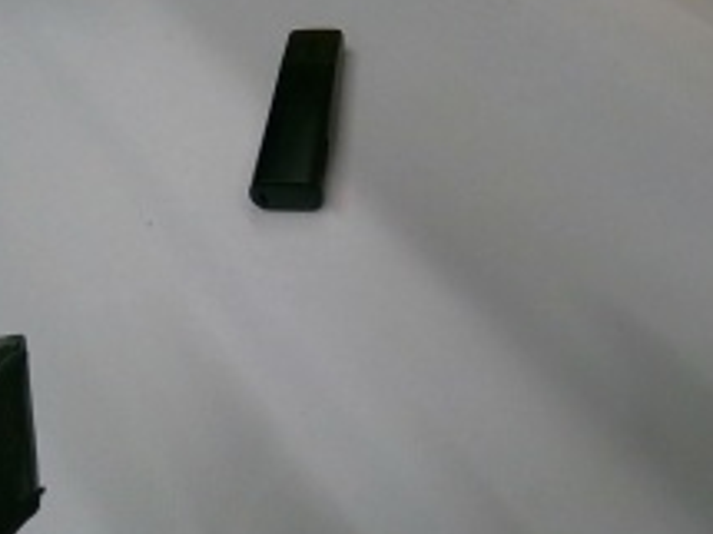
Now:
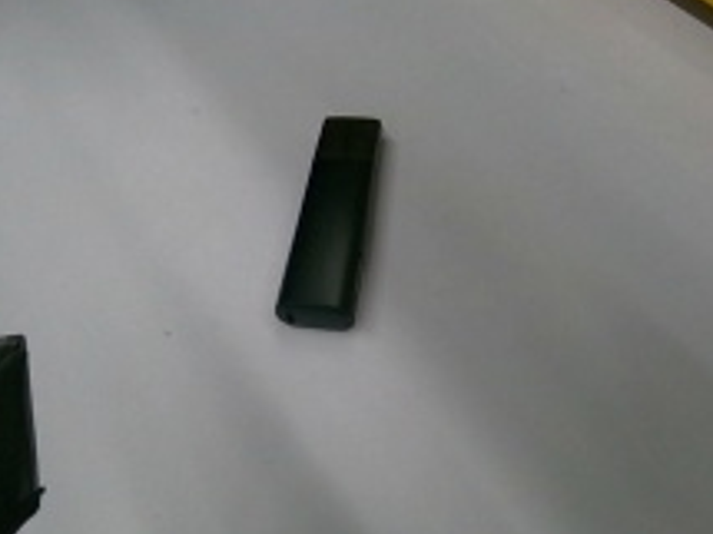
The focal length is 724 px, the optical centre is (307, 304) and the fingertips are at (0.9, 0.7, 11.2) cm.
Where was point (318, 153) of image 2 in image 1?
[284, 62]
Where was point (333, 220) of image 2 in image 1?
[300, 111]
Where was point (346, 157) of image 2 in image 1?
[311, 62]
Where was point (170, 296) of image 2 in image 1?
[150, 193]
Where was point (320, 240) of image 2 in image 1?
[288, 130]
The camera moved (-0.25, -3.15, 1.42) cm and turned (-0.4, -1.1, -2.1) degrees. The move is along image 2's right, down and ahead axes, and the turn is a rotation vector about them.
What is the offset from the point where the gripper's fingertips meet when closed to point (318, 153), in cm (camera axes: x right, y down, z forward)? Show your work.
Same point in image 1: (284, 62)
Lens distortion: small
Without the rotation = (284, 62) rotated by (0.4, 1.1, 2.1) degrees = (307, 56)
Shift in y = 56 - 153 = -97 px
Pixels from centre = 56 - 304 = -248 px
Depth = (focal length × move down - pixels from centre × move ahead) / shift = (724 × (-3.15) - (-248) × 1.42) / (-97) = (-2280.6 - (-352.16)) / (-97) = -1928.44 / (-97) = 19.9 cm
Right of the camera = (x - centre x) × depth / focal length = (318 - 307) × 19.9 / 724 = 0.3 cm
Down from the camera = (y - centre y) × depth / focal length = (153 - 304) × 19.9 / 724 = -4.2 cm
Offset = (right, down, depth) - fingertips = (0.3, -4.2, 19.9) - (0.9, 0.7, 11.2) = (-0.6, -4.9, 8.7) cm
Between the fingers? no
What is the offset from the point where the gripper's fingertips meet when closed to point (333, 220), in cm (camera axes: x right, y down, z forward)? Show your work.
Same point in image 1: (300, 111)
Lens distortion: small
Without the rotation = (300, 111) rotated by (0.4, 1.1, 2.1) degrees = (321, 106)
Shift in y = 106 - 220 = -114 px
Pixels from centre = 106 - 304 = -198 px
Depth = (focal length × move down - pixels from centre × move ahead) / shift = (724 × (-3.15) - (-198) × 1.42) / (-114) = (-2280.6 - (-281.16)) / (-114) = -1999.44 / (-114) = 17.5 cm
Right of the camera = (x - centre x) × depth / focal length = (333 - 307) × 17.5 / 724 = 0.6 cm
Down from the camera = (y - centre y) × depth / focal length = (220 - 304) × 17.5 / 724 = -2.0 cm
Offset = (right, down, depth) - fingertips = (0.6, -2.0, 17.5) - (0.9, 0.7, 11.2) = (-0.3, -2.7, 6.3) cm
Between the fingers? no
